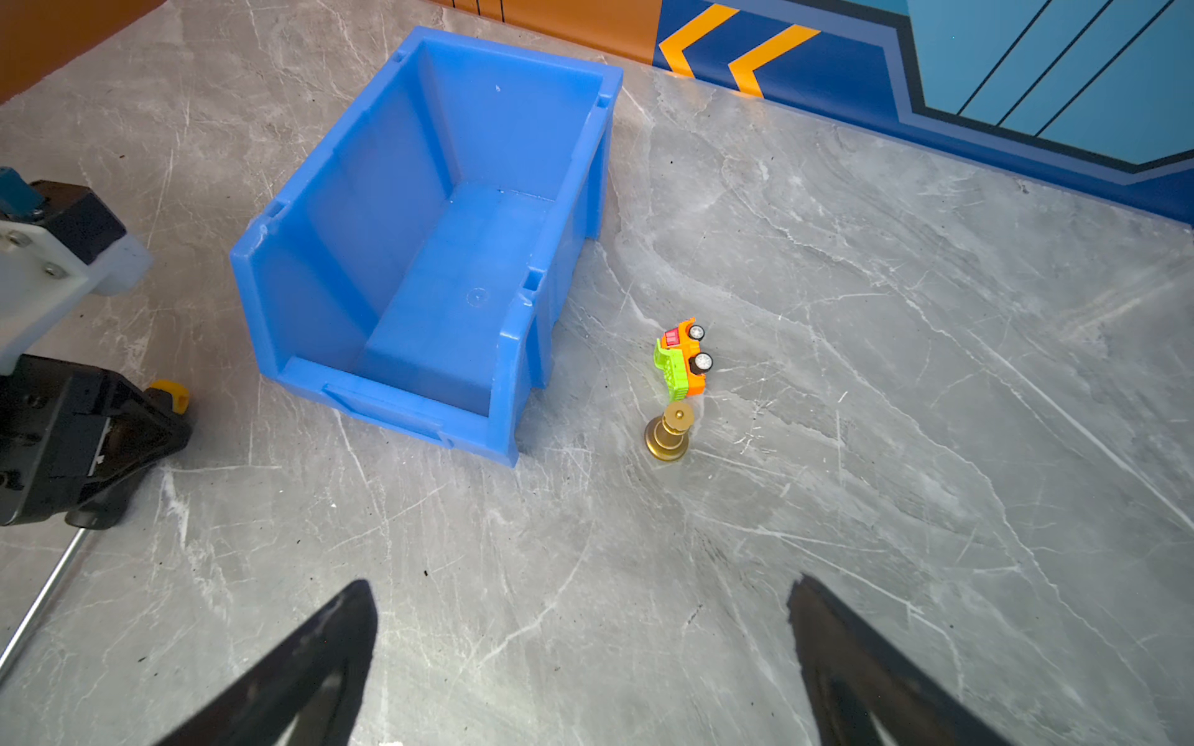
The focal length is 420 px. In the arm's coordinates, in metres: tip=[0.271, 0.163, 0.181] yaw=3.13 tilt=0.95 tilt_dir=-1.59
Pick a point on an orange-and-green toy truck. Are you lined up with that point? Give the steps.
Orange-and-green toy truck: pixel (681, 361)
Where the gripper would land if it went straight down: (578, 596)
Error right in the image: about 0.069 m
Error up in the image: about 0.132 m
Image right, in the arm's axes = (cos(yaw), sin(yaw)) = (cos(3.13), sin(3.13)) = (-1.000, 0.012)
Image up, in the arm's axes = (-sin(yaw), cos(yaw)) = (-0.012, -1.000)
Move = error right * image right + error up * image up = 0.069 * (-1.000, 0.012) + 0.132 * (-0.012, -1.000) = (-0.071, -0.131) m
Goal = tip + move = (0.271, 0.163) + (-0.071, -0.131) = (0.200, 0.032) m
Distance to move = sqrt((-0.071)^2 + (-0.131)^2) = 0.149 m
Lined up (within 0.02 m)? 0.149 >= 0.02, so no
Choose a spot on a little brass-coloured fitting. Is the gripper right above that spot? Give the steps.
Little brass-coloured fitting: pixel (669, 426)
Where the gripper would land if it went straight down: (578, 596)
Error right in the image: about 0.053 m
Error up in the image: about 0.083 m
Image right, in the arm's axes = (cos(yaw), sin(yaw)) = (cos(3.13), sin(3.13)) = (-1.000, 0.012)
Image up, in the arm's axes = (-sin(yaw), cos(yaw)) = (-0.012, -1.000)
Move = error right * image right + error up * image up = 0.053 * (-1.000, 0.012) + 0.083 * (-0.012, -1.000) = (-0.054, -0.082) m
Goal = tip + move = (0.271, 0.163) + (-0.054, -0.082) = (0.217, 0.081) m
Distance to move = sqrt((-0.054)^2 + (-0.082)^2) = 0.098 m
Lined up (within 0.02 m)? 0.098 >= 0.02, so no
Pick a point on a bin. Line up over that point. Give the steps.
Bin: pixel (404, 265)
Where the gripper would land if it went straight down: (578, 596)
Error right in the image: about -0.140 m
Error up in the image: about 0.219 m
Image right, in the arm's axes = (cos(yaw), sin(yaw)) = (cos(3.13), sin(3.13)) = (-1.000, 0.012)
Image up, in the arm's axes = (-sin(yaw), cos(yaw)) = (-0.012, -1.000)
Move = error right * image right + error up * image up = -0.140 * (-1.000, 0.012) + 0.219 * (-0.012, -1.000) = (0.137, -0.221) m
Goal = tip + move = (0.271, 0.163) + (0.137, -0.221) = (0.408, -0.058) m
Distance to move = sqrt(0.137^2 + (-0.221)^2) = 0.260 m
Lined up before moving (within 0.02 m)? 0.260 >= 0.02, so no
